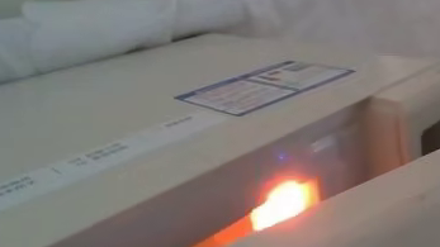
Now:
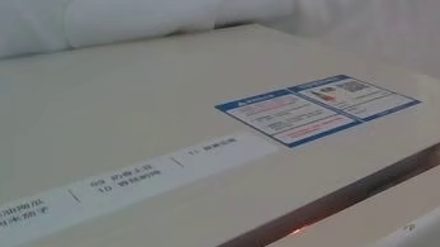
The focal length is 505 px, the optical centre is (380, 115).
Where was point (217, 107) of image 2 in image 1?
[176, 97]
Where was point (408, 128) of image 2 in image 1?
[342, 91]
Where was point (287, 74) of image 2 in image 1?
[238, 66]
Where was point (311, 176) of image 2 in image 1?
[256, 133]
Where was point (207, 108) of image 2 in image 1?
[165, 99]
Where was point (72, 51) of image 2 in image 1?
[42, 75]
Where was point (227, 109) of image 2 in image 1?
[185, 98]
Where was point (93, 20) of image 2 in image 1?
[57, 45]
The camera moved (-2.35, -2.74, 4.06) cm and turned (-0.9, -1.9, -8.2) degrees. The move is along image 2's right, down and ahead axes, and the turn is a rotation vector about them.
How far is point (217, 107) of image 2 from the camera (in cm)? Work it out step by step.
In image 1: (176, 97)
Lens distortion: small
Corrected for the turn = (176, 97) rotated by (0.9, 1.9, 8.2) degrees = (200, 62)
Parallax in y = 62 - 107 = -45 px
Pixels from centre = 62 - 115 = -53 px
Depth = (focal length · move down - pixels from centre · move ahead) / parallax = (505 · (-2.74) - (-53) · 4.06) / (-45) = (-1383.7 - (-215.18)) / (-45) = -1168.52 / (-45) = 26.0 cm
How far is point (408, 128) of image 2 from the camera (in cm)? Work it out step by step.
In image 1: (342, 91)
Lens distortion: small
Corrected for the turn = (342, 91) rotated by (0.9, 1.9, 8.2) degrees = (363, 79)
Parallax in y = 79 - 128 = -49 px
Pixels from centre = 79 - 115 = -36 px
Depth = (focal length · move down - pixels from centre · move ahead) / parallax = (505 · (-2.74) - (-36) · 4.06) / (-49) = (-1383.7 - (-146.16)) / (-49) = -1237.54 / (-49) = 25.3 cm
